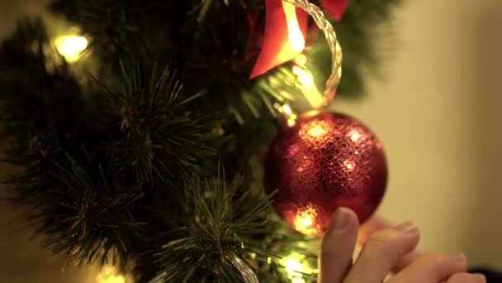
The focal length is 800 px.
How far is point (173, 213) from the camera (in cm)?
39.4
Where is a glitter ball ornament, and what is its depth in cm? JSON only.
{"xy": [324, 170], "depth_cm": 38.3}
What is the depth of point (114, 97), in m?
0.37
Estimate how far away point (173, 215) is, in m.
0.39
